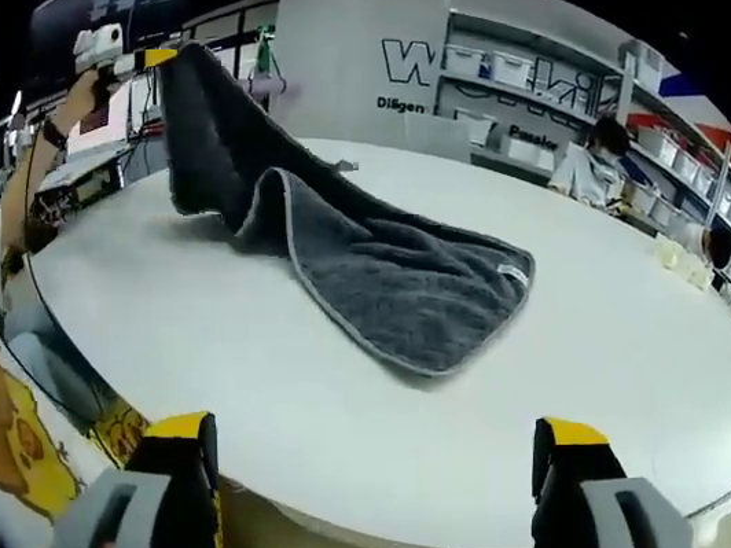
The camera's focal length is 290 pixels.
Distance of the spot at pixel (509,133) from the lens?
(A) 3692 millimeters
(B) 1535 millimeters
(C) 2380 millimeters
C
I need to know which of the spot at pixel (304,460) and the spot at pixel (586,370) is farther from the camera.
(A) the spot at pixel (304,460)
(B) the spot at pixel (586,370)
B
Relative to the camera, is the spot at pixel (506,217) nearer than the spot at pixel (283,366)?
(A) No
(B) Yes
A
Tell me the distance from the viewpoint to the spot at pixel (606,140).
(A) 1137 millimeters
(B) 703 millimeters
A
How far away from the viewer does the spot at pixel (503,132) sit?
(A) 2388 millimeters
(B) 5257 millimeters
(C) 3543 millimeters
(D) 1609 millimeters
A
